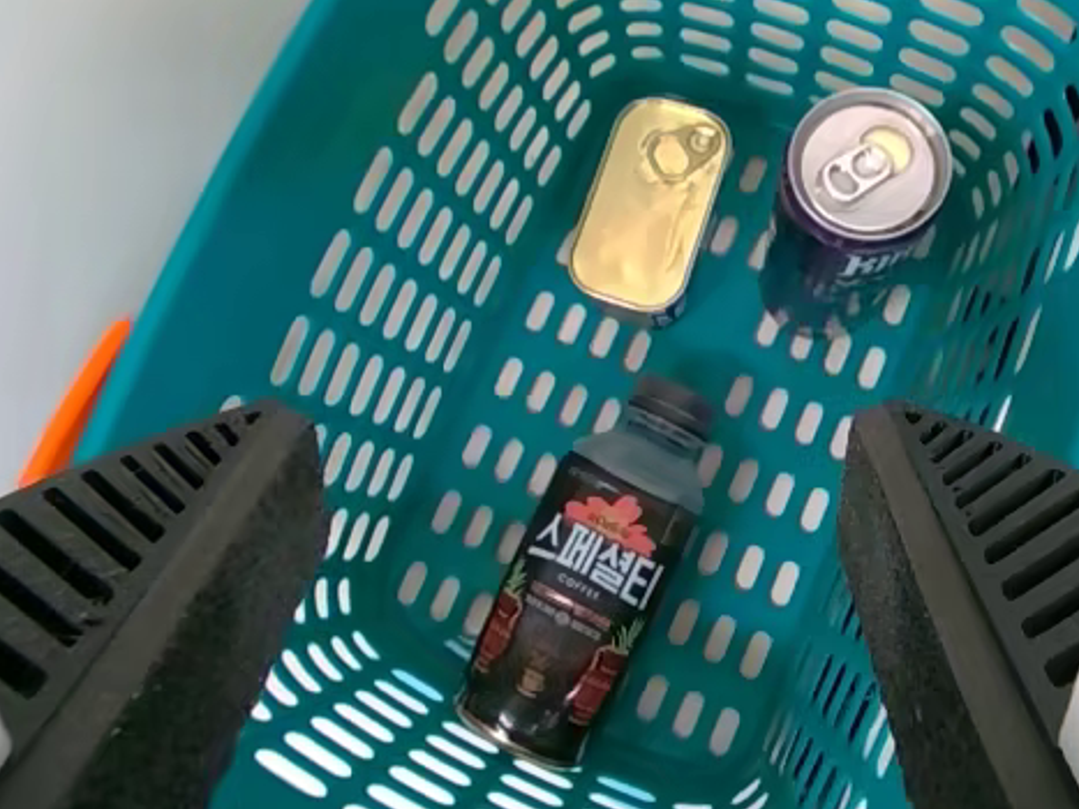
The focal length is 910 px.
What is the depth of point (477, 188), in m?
0.393
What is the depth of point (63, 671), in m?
0.072
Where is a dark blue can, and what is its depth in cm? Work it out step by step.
Location: (865, 174)
Edges: (780, 177), (916, 245)
Size in the image = sqrt((916 - 780)**2 + (245 - 177)**2) = 152 px
True size ~ 5.2 cm
Depth = focal length * true size / size in the image = 910 * 5.2 / 152 = 31.1 cm
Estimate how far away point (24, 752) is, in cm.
6.5
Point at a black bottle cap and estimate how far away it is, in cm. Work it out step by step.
Location: (664, 398)
Edges: (636, 386), (710, 420)
Size in the image = sqrt((710 - 636)**2 + (420 - 386)**2) = 81 px
True size ~ 3.5 cm
Depth = focal length * true size / size in the image = 910 * 3.5 / 81 = 39.3 cm
